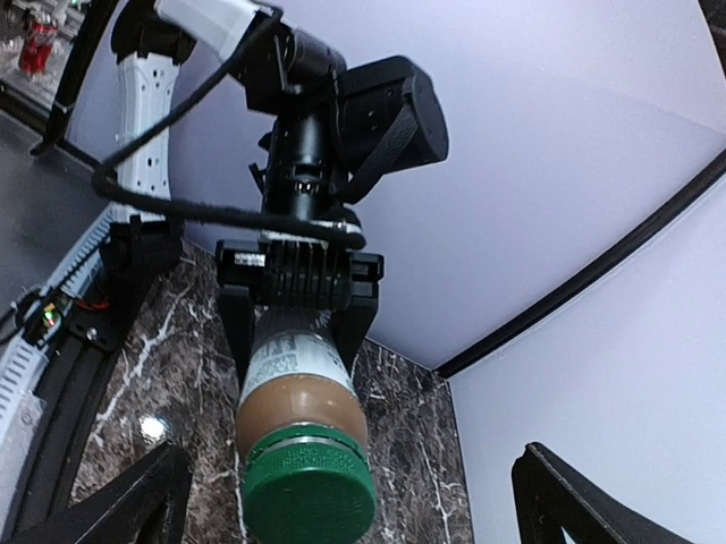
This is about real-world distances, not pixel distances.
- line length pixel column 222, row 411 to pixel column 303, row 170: 0.377 m
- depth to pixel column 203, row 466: 0.413 m
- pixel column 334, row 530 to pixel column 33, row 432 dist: 0.390 m
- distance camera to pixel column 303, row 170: 0.240 m
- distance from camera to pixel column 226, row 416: 0.480 m
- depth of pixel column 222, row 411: 0.481 m
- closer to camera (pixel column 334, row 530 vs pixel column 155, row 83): pixel column 334, row 530
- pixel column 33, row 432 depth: 0.289 m
